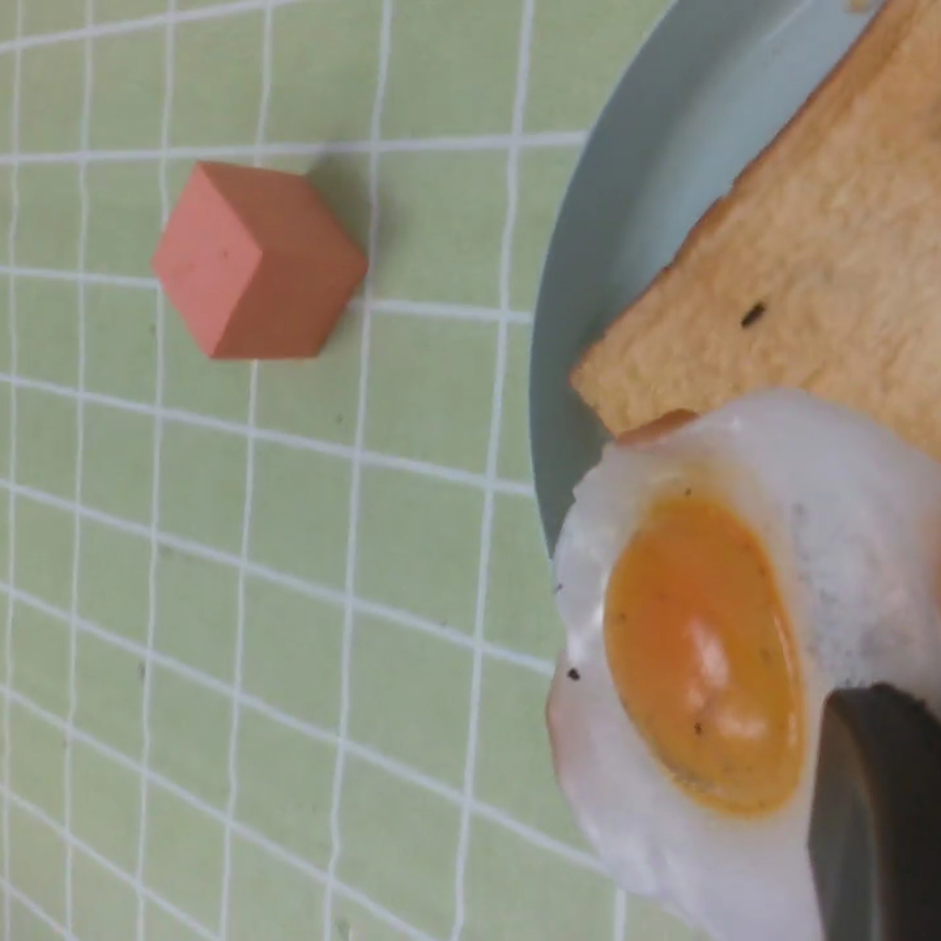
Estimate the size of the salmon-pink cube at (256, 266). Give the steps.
Physical size ≈ 5.0 cm
Endpoints: (168, 222), (343, 310)
Apparent size = √((343 - 168)² + (310 - 222)²) = 196 px
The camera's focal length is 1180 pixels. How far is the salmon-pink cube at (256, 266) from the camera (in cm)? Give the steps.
Depth = focal length × physical size / apparent size = 1180 × 5.0 / 196 = 30.1 cm
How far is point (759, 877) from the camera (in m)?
0.14
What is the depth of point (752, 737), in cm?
13.5
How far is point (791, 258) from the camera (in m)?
0.21
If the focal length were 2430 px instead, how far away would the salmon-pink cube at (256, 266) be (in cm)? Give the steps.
Depth = focal length × physical size / apparent size = 2430 × 5.0 / 196 = 62.0 cm
